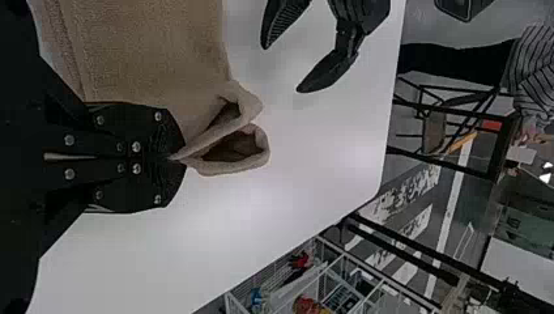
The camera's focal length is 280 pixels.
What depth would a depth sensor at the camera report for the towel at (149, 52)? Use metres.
0.31 meters.
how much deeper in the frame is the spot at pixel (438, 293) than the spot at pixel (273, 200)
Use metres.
5.47 meters.
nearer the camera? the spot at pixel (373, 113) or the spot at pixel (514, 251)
The spot at pixel (373, 113).
